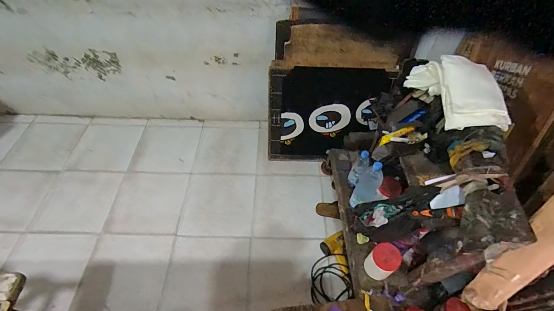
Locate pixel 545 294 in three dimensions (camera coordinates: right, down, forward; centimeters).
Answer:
(96.9, 50.2, 100.1)

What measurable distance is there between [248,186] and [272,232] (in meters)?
0.305

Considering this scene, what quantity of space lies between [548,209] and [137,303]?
1.598m

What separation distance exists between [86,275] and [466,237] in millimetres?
1637

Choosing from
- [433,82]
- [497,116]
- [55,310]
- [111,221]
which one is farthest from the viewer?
[111,221]

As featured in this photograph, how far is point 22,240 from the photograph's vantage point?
144.1 centimetres

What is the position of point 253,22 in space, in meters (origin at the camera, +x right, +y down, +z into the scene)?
(-0.125, -0.713, 1.486)

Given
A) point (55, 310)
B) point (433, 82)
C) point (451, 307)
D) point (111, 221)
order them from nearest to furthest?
point (433, 82), point (451, 307), point (55, 310), point (111, 221)

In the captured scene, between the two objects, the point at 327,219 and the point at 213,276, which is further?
the point at 327,219

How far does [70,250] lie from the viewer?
1418mm

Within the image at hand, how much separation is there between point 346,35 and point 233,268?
1.361m

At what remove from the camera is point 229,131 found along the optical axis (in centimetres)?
192.2

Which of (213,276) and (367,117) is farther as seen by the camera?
(367,117)

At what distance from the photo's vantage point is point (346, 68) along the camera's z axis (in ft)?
5.145

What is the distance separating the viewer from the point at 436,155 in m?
0.950

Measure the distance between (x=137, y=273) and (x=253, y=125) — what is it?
113.5 cm

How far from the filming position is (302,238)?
151.3 cm

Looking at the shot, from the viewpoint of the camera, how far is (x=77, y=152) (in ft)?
5.922

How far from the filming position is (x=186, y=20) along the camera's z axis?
1492 mm

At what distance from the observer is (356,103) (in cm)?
164.2

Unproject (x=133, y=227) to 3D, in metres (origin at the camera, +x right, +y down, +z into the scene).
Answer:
(-0.780, 0.391, 1.513)

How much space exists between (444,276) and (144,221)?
1450 mm

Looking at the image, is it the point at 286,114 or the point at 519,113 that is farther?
the point at 286,114
